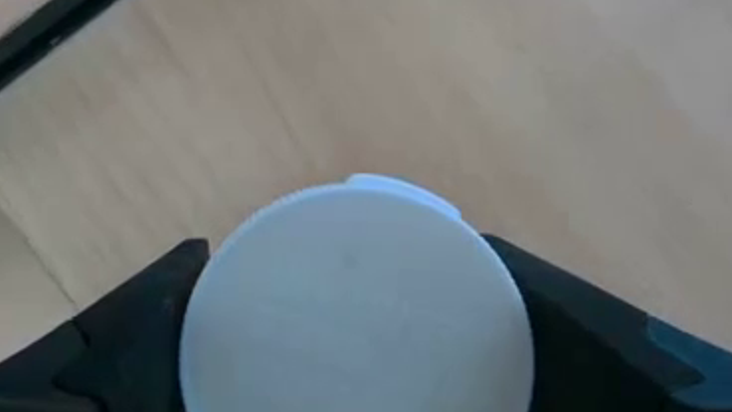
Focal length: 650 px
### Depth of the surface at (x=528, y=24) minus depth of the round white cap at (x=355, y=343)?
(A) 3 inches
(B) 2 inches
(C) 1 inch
A

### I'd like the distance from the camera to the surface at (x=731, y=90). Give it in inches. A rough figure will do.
6 inches

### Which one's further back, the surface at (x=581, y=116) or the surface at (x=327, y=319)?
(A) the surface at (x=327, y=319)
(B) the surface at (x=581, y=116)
B

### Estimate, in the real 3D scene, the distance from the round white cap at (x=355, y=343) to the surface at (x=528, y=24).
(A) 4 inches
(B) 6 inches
A

